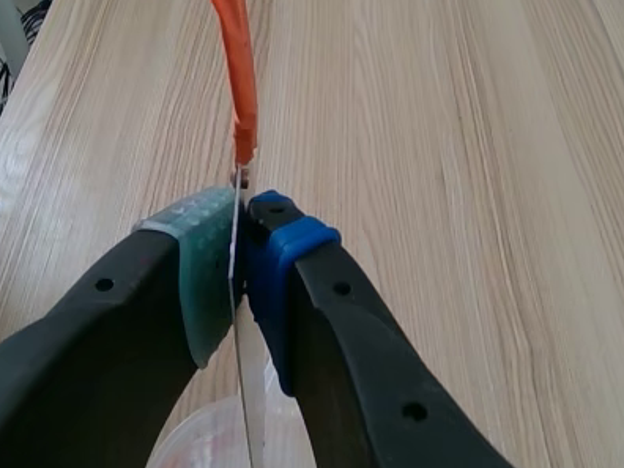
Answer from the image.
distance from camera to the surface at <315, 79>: 53 cm.
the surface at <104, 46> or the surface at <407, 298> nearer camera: The surface at <407, 298>.
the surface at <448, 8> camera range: 60 cm.
